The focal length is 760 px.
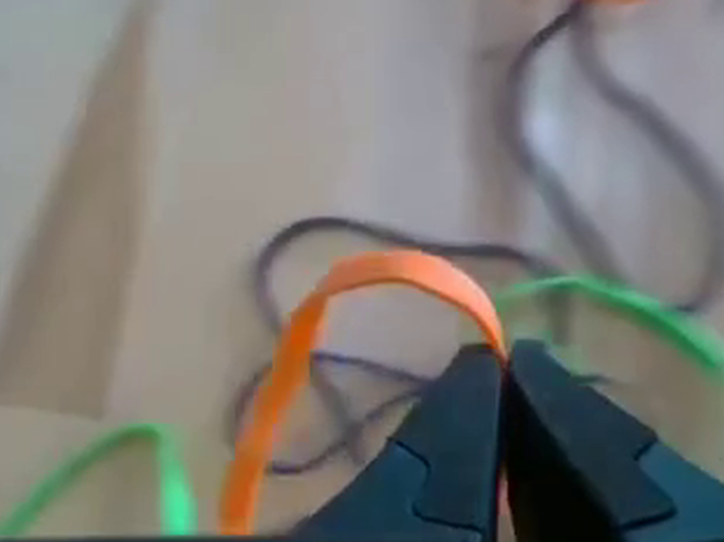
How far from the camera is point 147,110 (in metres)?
0.199

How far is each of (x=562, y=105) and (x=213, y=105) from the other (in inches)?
3.52

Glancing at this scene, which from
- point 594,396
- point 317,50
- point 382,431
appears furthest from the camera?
point 317,50

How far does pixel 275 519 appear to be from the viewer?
0.174m

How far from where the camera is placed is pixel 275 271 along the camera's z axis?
0.611 ft

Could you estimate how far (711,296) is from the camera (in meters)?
0.174

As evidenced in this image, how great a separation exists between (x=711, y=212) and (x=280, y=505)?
0.124 meters

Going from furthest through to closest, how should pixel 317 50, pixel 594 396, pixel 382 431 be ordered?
pixel 317 50 > pixel 382 431 > pixel 594 396

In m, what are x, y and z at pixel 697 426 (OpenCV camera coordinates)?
(0.077, 0.036, 0.168)

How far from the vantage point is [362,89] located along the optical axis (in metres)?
0.194

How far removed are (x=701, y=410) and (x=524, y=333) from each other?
0.044 metres

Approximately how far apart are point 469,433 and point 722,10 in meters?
0.165

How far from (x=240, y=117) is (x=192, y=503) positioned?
0.094m

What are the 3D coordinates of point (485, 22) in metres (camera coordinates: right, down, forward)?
(0.033, -0.066, 0.195)

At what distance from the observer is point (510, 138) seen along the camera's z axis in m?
0.187

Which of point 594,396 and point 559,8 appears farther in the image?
point 559,8

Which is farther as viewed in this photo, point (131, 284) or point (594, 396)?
point (131, 284)

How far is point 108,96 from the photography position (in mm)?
200

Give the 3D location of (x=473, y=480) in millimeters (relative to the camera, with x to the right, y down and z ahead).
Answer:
(10, 18, 65)

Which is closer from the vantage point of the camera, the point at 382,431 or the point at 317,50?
the point at 382,431

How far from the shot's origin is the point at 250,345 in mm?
183

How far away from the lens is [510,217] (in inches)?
7.20

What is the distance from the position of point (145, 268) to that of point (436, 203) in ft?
0.238
